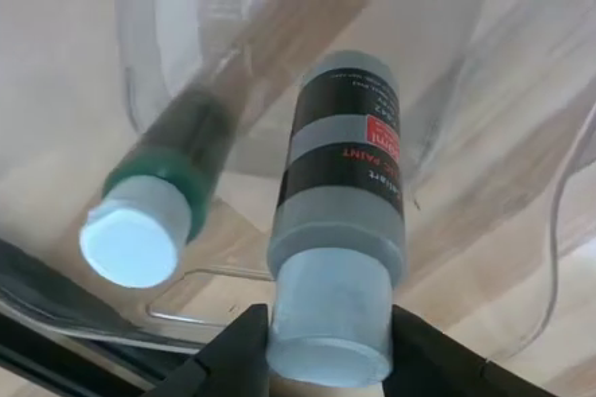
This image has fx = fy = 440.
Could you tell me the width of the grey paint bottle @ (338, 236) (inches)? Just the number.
1.2
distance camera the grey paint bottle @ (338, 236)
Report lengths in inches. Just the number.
3.8
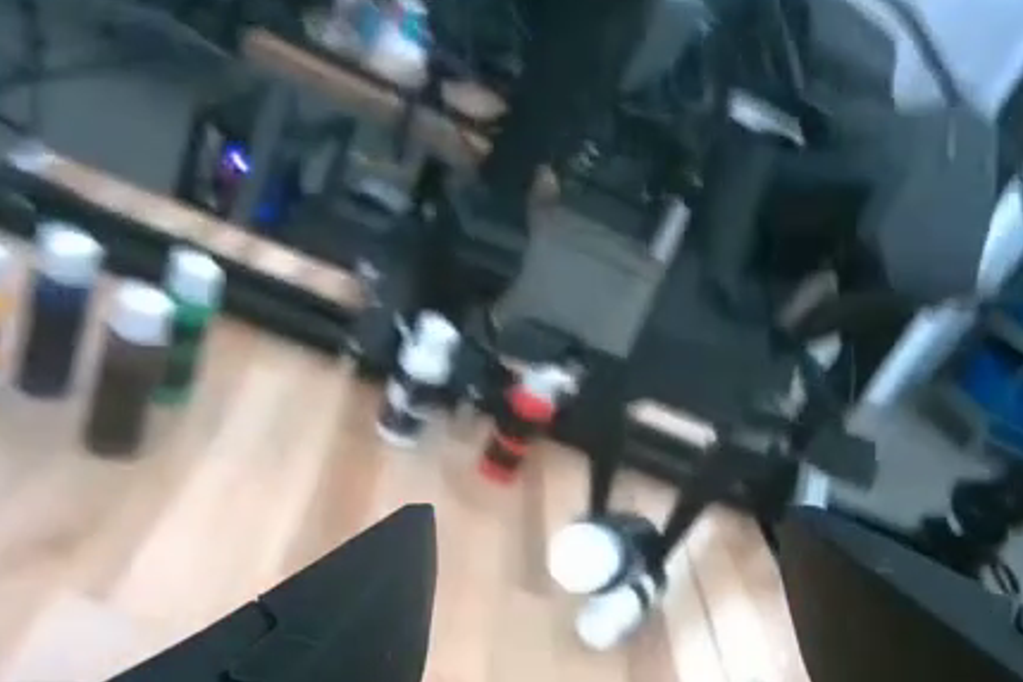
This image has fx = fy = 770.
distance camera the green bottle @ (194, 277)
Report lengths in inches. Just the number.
18.7
